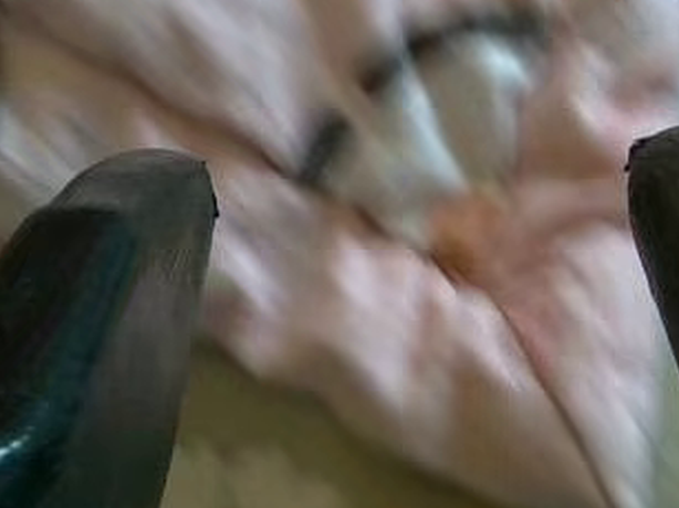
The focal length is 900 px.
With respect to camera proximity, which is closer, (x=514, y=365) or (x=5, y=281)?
(x=5, y=281)

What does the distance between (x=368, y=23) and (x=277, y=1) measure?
0.022 m

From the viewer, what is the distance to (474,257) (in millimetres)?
205

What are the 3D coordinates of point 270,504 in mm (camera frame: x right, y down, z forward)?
(-16, 59, 215)

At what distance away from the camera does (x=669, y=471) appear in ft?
0.632

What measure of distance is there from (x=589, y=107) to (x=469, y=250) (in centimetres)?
4.6

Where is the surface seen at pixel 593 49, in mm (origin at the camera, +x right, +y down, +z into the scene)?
(63, -51, 213)

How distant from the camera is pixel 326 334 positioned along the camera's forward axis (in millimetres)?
200

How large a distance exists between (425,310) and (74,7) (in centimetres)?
10.0

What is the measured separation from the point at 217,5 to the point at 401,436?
10.4cm

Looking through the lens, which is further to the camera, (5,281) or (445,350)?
(445,350)

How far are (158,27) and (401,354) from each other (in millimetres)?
89

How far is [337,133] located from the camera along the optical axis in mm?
207

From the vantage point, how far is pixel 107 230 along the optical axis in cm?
7.2

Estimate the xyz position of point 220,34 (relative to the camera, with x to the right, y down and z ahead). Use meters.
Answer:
(-0.027, -0.049, 0.197)

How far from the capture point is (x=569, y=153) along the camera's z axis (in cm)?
20.8

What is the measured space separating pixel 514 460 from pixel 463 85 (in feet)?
0.289

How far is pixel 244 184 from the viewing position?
0.662 ft

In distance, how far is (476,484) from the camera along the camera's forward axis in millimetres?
191

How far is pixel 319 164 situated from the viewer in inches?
8.13
